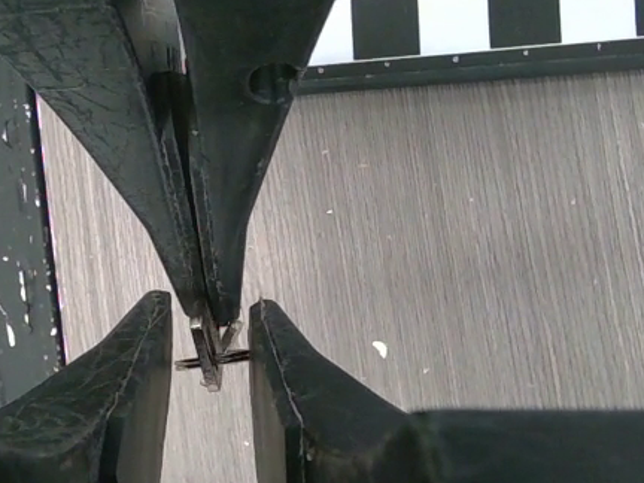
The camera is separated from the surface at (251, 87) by 9.7 centimeters.
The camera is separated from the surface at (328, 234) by 37.9 centimeters.
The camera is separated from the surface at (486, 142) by 37.6 centimeters.
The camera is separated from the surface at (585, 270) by 37.5 centimeters.
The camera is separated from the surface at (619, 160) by 37.4 centimeters.
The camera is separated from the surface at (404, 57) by 35.7 centimeters.
